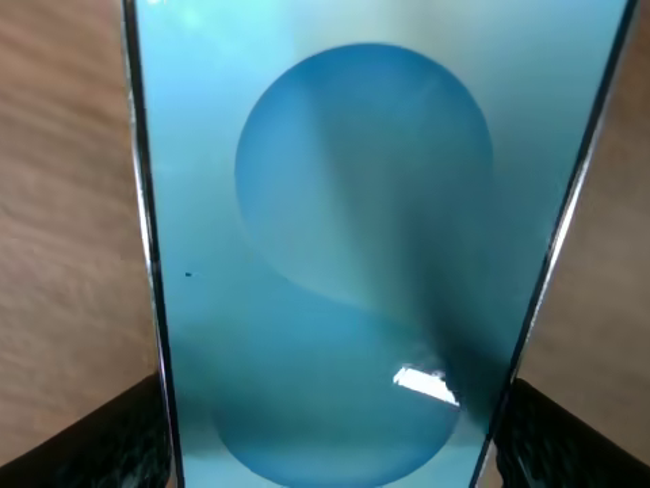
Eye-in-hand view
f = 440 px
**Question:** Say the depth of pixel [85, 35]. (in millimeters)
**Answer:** About 68 millimeters.

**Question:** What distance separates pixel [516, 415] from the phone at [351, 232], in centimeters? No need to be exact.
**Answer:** About 5 centimeters.

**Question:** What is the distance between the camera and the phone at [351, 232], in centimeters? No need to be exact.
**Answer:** About 7 centimeters.

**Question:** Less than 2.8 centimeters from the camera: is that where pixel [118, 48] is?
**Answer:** No.

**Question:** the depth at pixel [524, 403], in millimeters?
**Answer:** About 83 millimeters.

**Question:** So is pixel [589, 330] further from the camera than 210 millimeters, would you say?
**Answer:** No.

